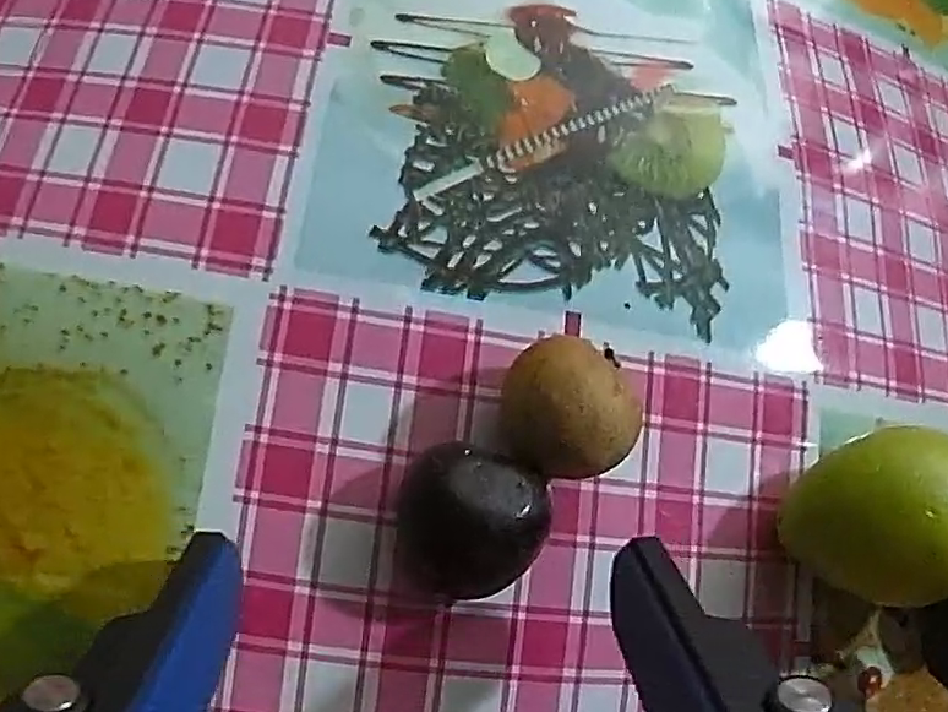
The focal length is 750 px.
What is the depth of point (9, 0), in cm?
14.9
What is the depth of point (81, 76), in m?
0.15
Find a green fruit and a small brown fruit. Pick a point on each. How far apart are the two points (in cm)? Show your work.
Green fruit: pixel (899, 515), depth ≈ 12.1 cm
Small brown fruit: pixel (573, 416), depth ≈ 12.3 cm
Difference across the image ≈ 7.0 cm
Depth difference = 12.3 − 12.1 = 0.2 cm
Total distance = √(difference across the image² + depth difference²) = √(7.0² + 0.2²) = 7.0 cm
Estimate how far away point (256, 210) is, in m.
0.15
